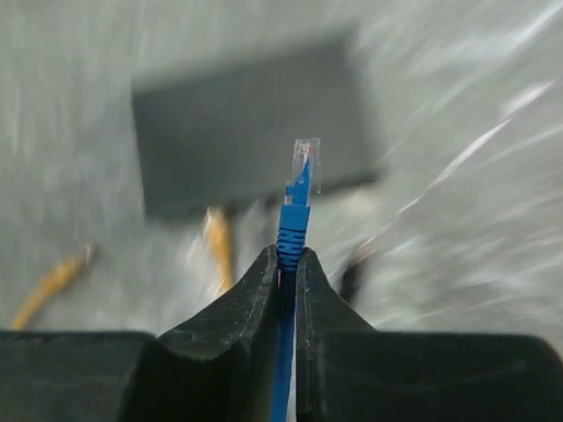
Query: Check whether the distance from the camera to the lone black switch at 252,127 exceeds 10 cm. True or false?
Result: True
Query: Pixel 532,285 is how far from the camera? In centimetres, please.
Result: Approx. 25 cm
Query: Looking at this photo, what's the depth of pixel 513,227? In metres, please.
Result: Approx. 0.26 m
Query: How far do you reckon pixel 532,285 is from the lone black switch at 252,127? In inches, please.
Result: Approx. 8 in
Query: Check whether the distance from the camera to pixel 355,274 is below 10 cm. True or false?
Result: False
